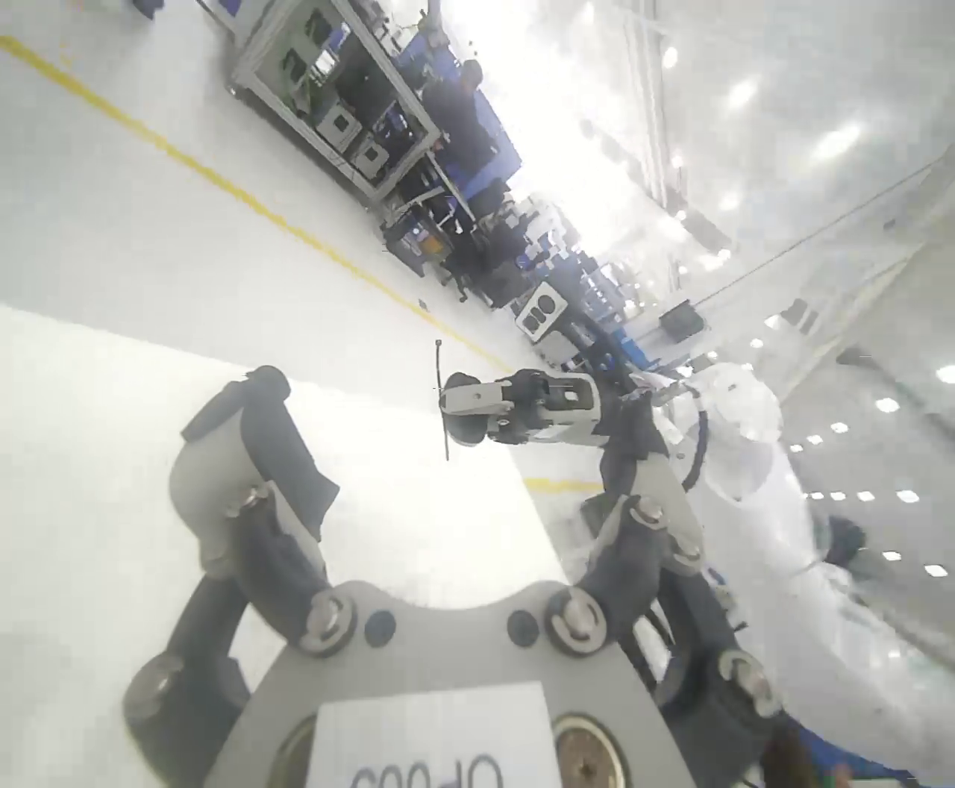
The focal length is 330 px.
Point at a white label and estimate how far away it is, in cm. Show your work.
Location: (486, 737)
Edges: (315, 735), (552, 735)
Size in the image = 552 - 315 = 237 px
True size ≈ 3.3 cm
Distance = focal length × true size / size in the image = 330 × 3.3 / 237 = 4.6 cm
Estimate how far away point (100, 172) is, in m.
1.167
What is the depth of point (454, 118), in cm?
280.0
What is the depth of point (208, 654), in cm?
6.6
